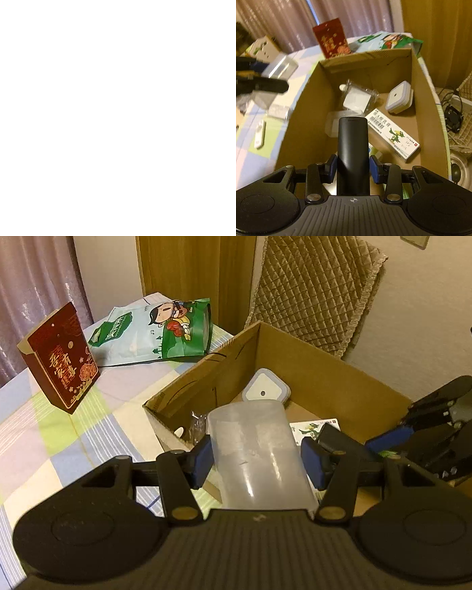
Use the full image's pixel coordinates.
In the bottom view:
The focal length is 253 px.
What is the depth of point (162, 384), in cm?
43.0
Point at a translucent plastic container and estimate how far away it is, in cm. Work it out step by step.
Pixel: (258, 455)
Endpoints: (216, 468), (299, 453)
Size in the image = √((299 − 216)² + (468 − 453)²) = 84 px
Real size ≈ 4.5 cm
Depth = focal length × real size / size in the image = 253 × 4.5 / 84 = 13.6 cm
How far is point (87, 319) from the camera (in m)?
1.205
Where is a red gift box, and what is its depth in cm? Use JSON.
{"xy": [59, 360], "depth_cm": 30.7}
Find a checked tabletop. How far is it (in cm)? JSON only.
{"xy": [45, 431], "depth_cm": 32.2}
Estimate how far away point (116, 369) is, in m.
0.441
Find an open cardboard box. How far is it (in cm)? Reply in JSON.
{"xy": [333, 380], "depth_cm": 35.0}
